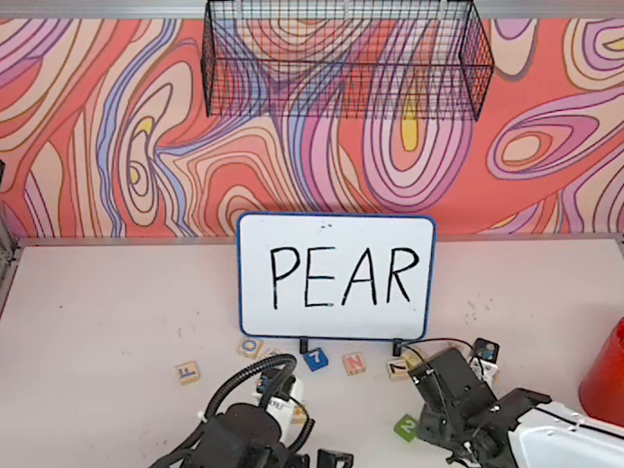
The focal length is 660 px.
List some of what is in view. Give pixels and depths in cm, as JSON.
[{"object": "whiteboard with PEAR text", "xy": [322, 277], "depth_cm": 102.6}]
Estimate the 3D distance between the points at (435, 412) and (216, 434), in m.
0.281
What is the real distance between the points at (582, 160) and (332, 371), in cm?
57.3
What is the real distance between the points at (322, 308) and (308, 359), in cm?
8.4
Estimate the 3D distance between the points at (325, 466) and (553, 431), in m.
0.232
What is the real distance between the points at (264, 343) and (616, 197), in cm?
70.0
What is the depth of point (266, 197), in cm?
119.5
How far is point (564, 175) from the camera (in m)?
1.167
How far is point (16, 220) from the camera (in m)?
1.223
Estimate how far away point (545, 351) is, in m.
1.077
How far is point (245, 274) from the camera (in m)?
1.025
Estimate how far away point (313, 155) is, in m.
1.135
